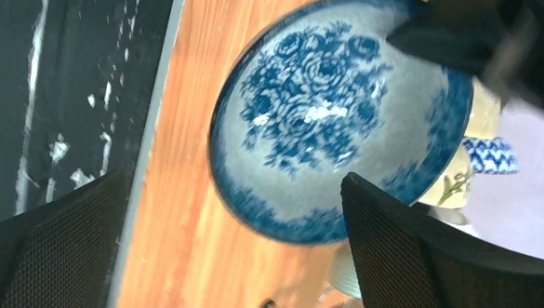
1. distance from camera to the spot at 450,202 (metres)?
About 0.41 metres.
2. Please compute the straight-line distance between the spot at 158,27 and the spot at 298,37. [metres]
About 0.17 metres.
3. Is it the spot at 397,16 or the spot at 158,27 that's closer to the camera?
The spot at 397,16.
4. The spot at 301,219 closer than the spot at 318,275? Return a boolean.
True
5. In terms of distance from the camera, does the spot at 298,37 exceed the spot at 75,248? Return a boolean.
True
6. Say how far the spot at 318,275 is from the spot at 450,202. [metres]
About 0.16 metres.
7. Please determine how far apart the spot at 301,219 and the spot at 75,248 are. [metres]
About 0.12 metres.
